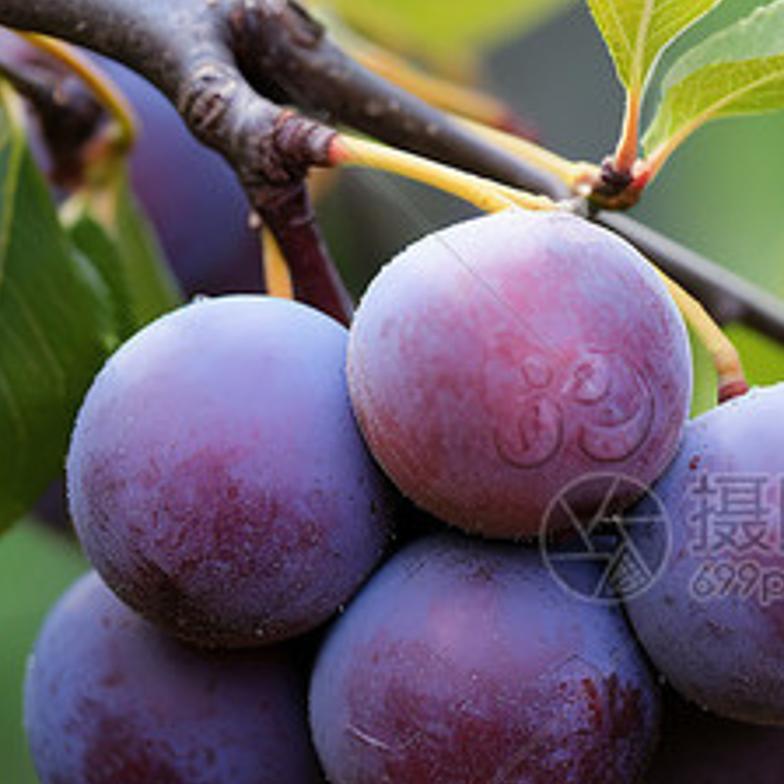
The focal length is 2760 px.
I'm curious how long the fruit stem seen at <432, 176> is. Approx. 2.8 cm
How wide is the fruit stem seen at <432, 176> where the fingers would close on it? Approx. 0.3 cm
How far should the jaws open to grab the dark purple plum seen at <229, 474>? Approx. 4.2 cm
